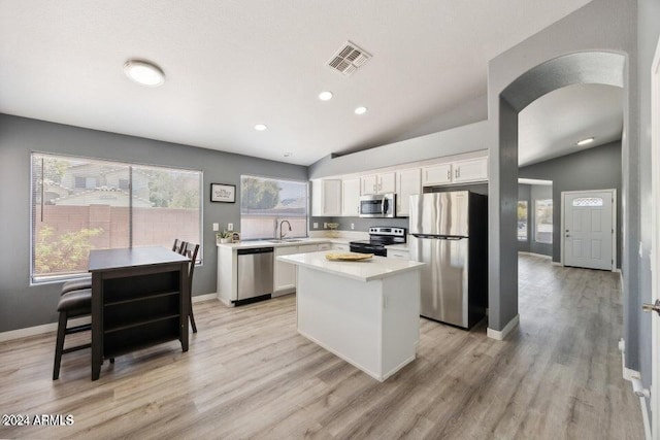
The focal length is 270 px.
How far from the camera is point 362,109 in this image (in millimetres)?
3658

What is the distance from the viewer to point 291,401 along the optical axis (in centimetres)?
191

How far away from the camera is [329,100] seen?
11.0ft

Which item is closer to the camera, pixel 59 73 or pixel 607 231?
pixel 59 73

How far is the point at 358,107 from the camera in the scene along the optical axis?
11.8 feet

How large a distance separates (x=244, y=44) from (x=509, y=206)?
3.27 m

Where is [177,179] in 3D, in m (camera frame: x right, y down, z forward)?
(-2.28, -0.60, 4.03)

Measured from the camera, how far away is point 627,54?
83.7 inches

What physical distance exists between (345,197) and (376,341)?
10.7ft

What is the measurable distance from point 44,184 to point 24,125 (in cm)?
65

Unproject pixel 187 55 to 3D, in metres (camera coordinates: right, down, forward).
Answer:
(-1.24, -1.43, 2.33)

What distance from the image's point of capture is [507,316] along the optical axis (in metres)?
3.06

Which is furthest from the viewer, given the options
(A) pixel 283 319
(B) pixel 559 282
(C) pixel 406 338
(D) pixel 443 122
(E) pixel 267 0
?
(B) pixel 559 282

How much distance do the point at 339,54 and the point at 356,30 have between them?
0.28m

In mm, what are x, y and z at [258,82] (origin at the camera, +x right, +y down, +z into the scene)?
(-762, -1458, 2852)

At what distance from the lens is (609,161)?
6410 mm

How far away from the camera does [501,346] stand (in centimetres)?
271

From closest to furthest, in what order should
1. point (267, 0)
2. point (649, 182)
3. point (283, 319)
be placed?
point (649, 182)
point (267, 0)
point (283, 319)

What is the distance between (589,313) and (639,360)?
195cm

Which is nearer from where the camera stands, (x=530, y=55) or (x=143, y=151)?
(x=530, y=55)

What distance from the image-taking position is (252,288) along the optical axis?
4051 millimetres

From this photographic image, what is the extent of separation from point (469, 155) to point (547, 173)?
19.6 ft

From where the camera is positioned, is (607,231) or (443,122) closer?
(443,122)
